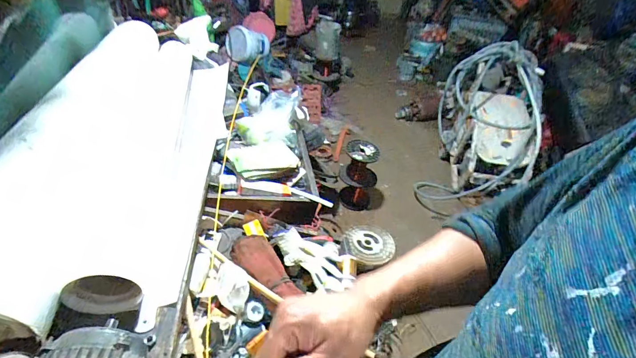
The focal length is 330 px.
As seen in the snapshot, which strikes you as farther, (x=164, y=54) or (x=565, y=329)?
(x=164, y=54)

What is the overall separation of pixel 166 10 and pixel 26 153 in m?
1.875

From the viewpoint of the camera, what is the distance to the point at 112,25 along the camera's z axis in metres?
1.182

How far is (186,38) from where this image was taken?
4.324 ft

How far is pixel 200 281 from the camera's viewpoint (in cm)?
74.6

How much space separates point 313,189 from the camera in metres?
1.062

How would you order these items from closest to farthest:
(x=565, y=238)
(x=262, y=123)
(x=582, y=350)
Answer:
(x=582, y=350)
(x=565, y=238)
(x=262, y=123)

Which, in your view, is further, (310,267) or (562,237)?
(310,267)

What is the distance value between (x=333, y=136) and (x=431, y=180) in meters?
0.872

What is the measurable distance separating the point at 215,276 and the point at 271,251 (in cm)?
14.0

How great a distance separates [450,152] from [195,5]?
2.103 meters

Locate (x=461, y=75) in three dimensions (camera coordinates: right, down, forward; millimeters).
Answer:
(1077, -777, 2448)

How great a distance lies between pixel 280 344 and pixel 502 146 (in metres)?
2.155

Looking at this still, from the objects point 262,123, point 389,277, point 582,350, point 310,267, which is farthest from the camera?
point 262,123

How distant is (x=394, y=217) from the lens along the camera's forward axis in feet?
7.481

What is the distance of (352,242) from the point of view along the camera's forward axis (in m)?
1.406

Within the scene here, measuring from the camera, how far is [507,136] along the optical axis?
2064 millimetres

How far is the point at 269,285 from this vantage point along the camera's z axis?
0.727 metres

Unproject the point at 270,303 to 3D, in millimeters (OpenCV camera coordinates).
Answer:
(-106, 278, 728)

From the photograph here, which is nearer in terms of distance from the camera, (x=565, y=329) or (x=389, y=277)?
(x=565, y=329)

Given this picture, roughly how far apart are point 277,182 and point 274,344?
74.8 centimetres

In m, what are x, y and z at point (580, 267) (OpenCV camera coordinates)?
(0.147, 0.050, 0.182)

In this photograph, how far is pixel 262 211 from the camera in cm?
95.5
